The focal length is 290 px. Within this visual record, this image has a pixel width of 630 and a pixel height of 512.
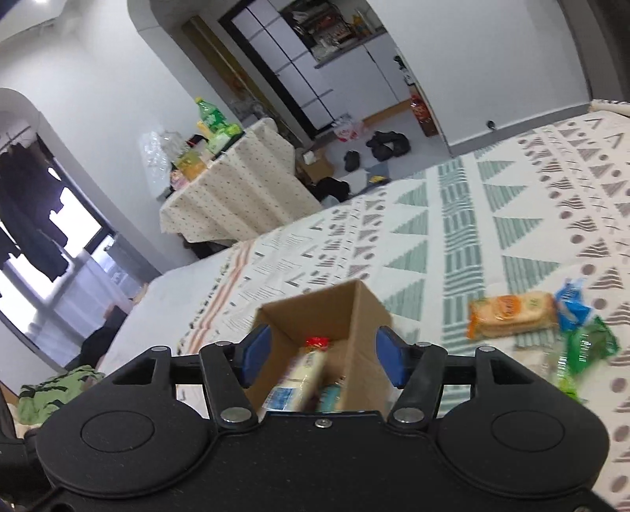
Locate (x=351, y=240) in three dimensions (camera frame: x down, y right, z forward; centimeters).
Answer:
(-3.5, 5.4, 56.6)

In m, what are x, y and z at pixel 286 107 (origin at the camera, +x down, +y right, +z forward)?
(-1.746, -0.423, 3.060)

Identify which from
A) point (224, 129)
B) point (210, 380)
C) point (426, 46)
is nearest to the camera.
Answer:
point (210, 380)

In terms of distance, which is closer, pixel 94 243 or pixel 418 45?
pixel 418 45

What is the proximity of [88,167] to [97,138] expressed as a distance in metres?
0.197

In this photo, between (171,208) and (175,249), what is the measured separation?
0.867m

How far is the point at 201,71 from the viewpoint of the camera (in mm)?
2573

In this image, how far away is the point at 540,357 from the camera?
0.577 feet

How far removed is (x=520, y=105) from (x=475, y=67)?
302mm

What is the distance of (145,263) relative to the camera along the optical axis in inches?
76.00

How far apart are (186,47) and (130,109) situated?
169.2 cm

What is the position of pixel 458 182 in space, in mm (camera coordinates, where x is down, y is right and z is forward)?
(-136, 242, 474)

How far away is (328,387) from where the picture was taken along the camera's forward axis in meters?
0.315

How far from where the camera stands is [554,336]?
0.694ft

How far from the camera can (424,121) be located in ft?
5.284

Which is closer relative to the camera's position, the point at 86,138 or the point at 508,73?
the point at 508,73

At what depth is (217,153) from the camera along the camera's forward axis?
2.858 ft

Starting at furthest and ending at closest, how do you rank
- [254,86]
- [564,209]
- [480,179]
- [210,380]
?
[254,86] > [480,179] > [564,209] > [210,380]

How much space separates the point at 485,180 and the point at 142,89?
77.56 inches

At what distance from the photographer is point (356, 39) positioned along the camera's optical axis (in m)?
2.131

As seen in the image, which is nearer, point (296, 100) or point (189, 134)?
point (189, 134)

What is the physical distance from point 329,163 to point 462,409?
2.311 m

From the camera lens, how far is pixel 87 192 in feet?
4.460
